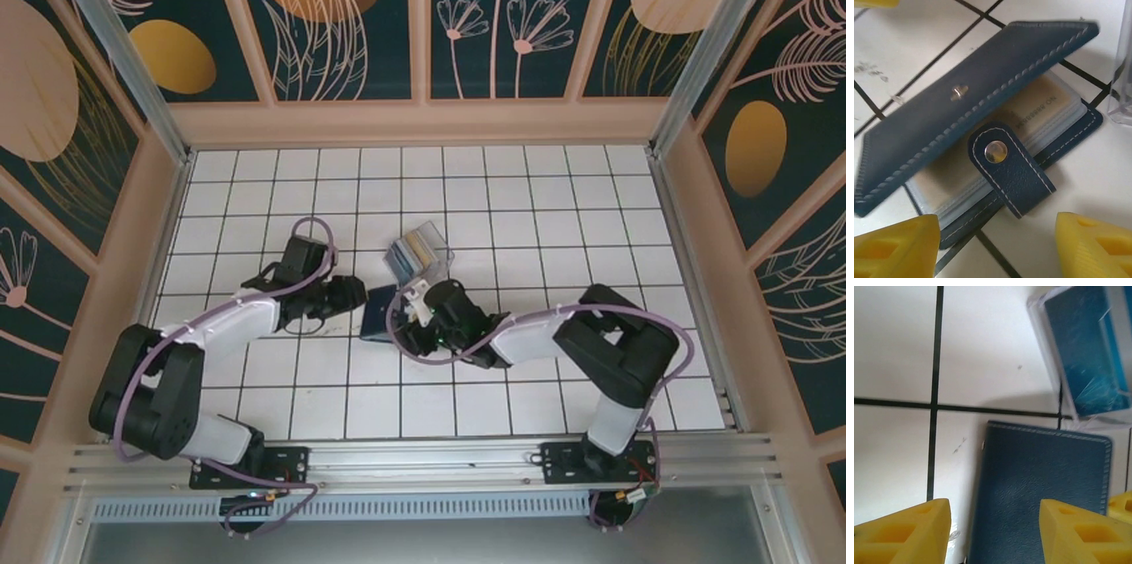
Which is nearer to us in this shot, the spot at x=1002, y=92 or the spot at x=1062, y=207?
the spot at x=1002, y=92
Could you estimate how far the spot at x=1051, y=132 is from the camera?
11.2 centimeters
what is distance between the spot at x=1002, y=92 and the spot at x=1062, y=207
6.3 centimeters
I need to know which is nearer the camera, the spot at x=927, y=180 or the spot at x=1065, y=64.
the spot at x=927, y=180
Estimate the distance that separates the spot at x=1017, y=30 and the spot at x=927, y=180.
8.8 centimeters
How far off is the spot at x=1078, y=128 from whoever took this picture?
11.4 centimeters
